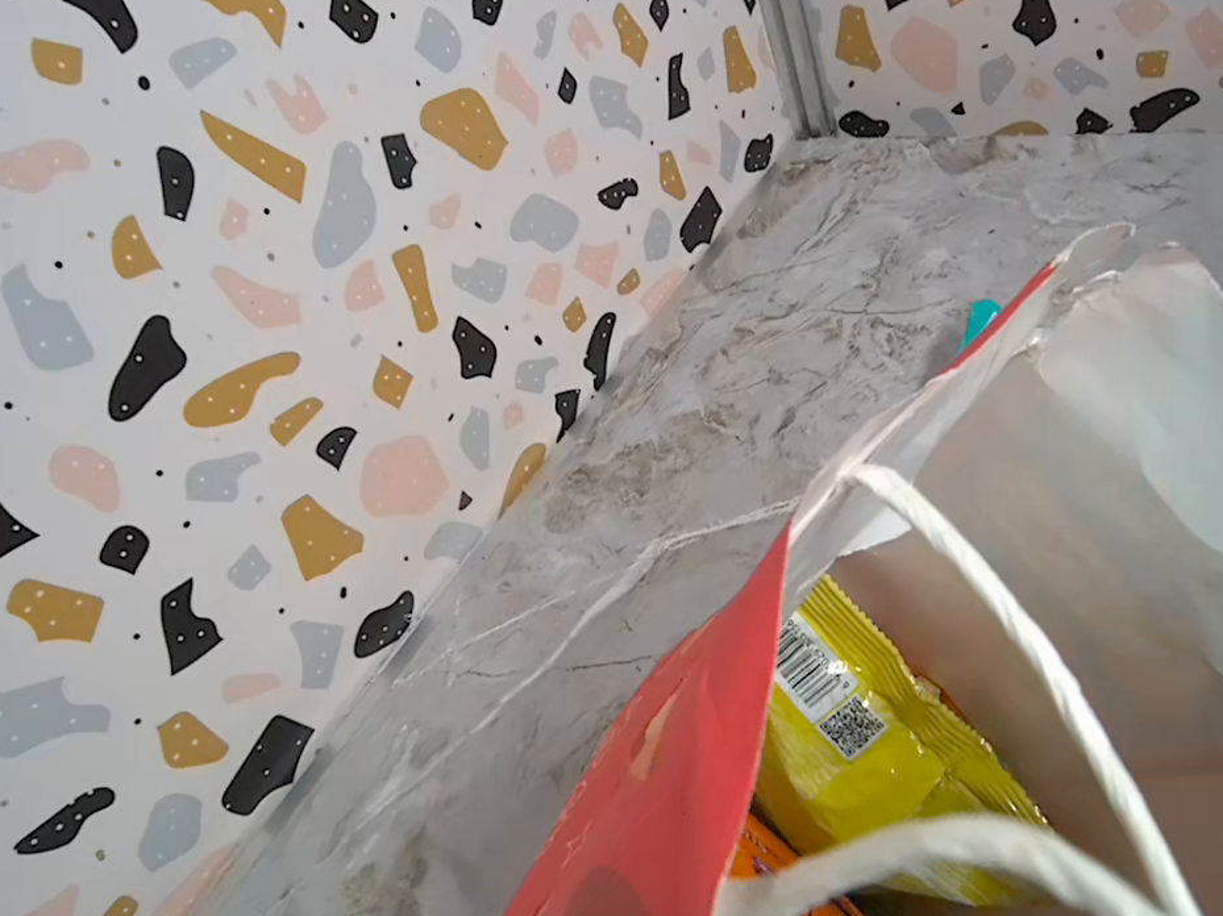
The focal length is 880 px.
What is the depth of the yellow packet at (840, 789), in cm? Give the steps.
Actual span ≈ 6.6 cm
Edges: (786, 842), (939, 696)
Apparent span = √((939 − 786)² + (842 − 696)²) = 211 px
Distance = focal length × actual span / apparent span = 880 × 6.6 / 211 = 27.5 cm
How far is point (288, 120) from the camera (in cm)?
45.8
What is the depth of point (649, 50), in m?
0.65
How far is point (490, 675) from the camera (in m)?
0.50
